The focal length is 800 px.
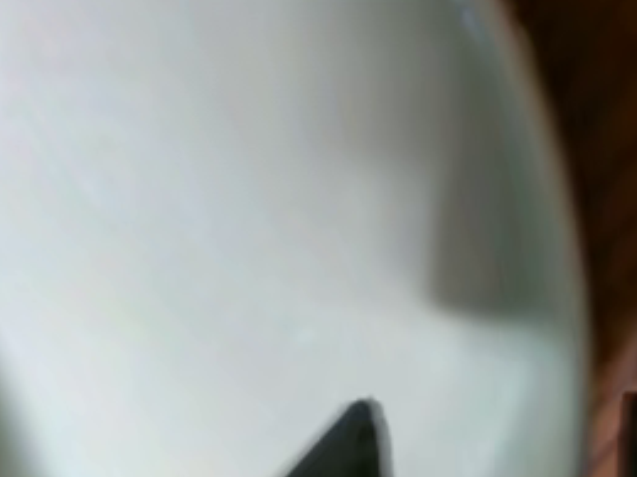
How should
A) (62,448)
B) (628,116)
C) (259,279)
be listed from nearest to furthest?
1. (628,116)
2. (259,279)
3. (62,448)

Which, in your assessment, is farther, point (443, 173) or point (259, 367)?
point (259, 367)

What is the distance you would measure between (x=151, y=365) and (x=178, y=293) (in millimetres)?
17

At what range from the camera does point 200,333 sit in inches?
5.34

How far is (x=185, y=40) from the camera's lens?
0.116 meters

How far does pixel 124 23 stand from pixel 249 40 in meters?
0.023

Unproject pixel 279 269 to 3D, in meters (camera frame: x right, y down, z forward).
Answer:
(-0.005, 0.004, 0.121)

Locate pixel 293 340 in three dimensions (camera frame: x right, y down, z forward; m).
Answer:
(-0.003, 0.015, 0.125)

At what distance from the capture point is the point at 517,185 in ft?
0.310

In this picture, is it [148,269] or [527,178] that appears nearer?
[527,178]

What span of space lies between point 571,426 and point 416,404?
0.023 meters

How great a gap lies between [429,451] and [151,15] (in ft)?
0.243

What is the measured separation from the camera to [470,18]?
0.090m

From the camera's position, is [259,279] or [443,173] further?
[259,279]

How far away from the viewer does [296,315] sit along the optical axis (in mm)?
122

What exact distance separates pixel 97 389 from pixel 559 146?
0.100m

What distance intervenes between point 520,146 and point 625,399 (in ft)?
0.105

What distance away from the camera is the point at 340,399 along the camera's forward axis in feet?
0.405

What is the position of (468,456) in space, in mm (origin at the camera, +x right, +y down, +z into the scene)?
(21, 31, 113)

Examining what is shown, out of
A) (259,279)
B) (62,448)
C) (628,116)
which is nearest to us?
(628,116)

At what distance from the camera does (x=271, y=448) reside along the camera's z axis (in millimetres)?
135

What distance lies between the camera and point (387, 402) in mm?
118

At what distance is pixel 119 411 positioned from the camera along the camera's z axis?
0.154 meters
